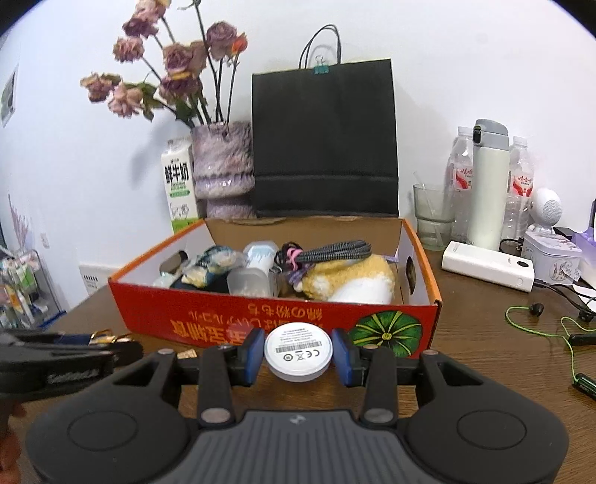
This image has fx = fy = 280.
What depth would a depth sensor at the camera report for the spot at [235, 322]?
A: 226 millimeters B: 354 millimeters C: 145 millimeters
A: 226 millimeters
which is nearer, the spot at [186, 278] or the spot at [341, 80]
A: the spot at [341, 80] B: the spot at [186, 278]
B: the spot at [186, 278]
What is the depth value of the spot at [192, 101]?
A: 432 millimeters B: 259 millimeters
A: 432 millimeters
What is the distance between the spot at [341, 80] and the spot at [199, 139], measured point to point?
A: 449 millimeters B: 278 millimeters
B: 278 millimeters
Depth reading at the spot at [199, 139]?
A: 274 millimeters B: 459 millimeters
B: 459 millimeters
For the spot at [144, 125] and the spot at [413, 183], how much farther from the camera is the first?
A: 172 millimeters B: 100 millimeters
B: 100 millimeters
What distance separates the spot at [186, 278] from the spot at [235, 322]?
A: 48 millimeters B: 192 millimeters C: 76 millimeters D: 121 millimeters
C: 76 millimeters
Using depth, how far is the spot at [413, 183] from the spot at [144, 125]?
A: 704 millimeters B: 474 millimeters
A: 704 millimeters
